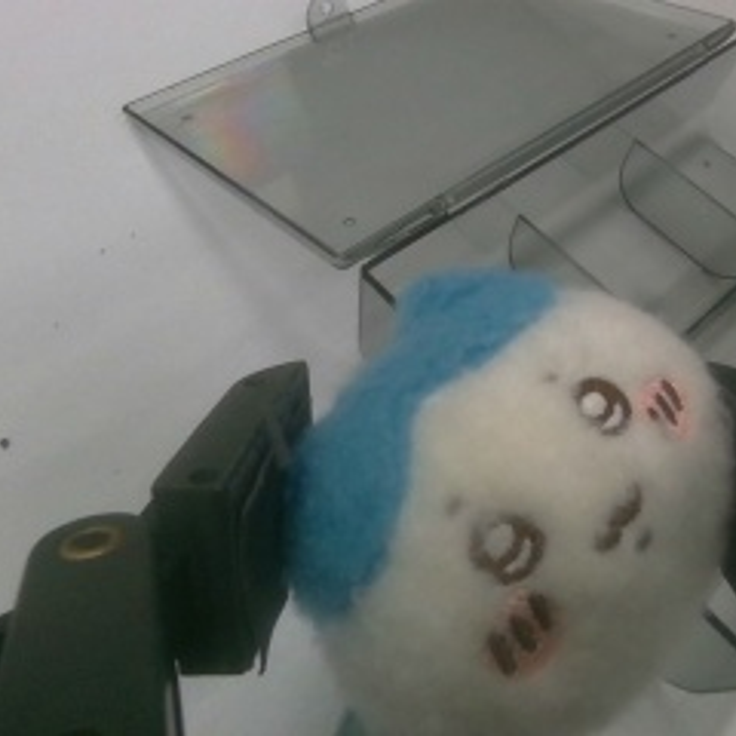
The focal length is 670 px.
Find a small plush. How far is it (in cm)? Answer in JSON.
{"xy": [510, 492], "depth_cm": 6.9}
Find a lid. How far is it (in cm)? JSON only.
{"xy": [375, 121], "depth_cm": 24.4}
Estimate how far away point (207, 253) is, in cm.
20.4
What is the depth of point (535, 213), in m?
0.210
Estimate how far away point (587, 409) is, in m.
0.072
